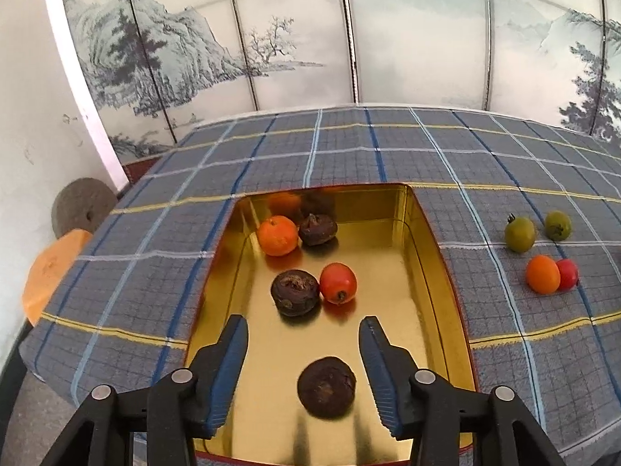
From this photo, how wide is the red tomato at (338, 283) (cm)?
3.0
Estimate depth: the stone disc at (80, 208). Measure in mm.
1197
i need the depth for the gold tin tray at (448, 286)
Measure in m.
0.175
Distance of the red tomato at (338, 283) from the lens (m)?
0.216
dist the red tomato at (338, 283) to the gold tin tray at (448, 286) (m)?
0.083
